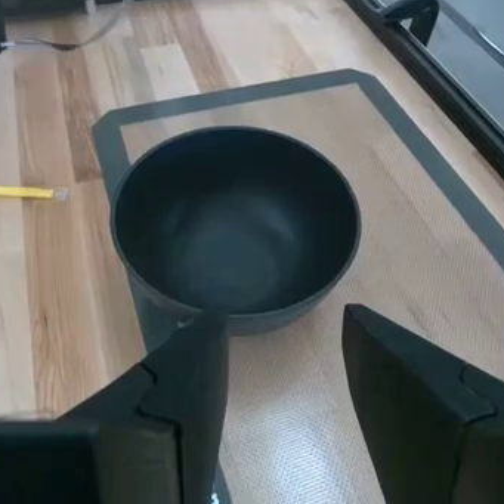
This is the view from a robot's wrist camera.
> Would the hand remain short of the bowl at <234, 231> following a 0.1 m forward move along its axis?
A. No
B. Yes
B
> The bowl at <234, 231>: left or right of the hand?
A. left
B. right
A
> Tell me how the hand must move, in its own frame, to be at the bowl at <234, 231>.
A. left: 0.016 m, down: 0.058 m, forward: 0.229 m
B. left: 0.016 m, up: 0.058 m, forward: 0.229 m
A
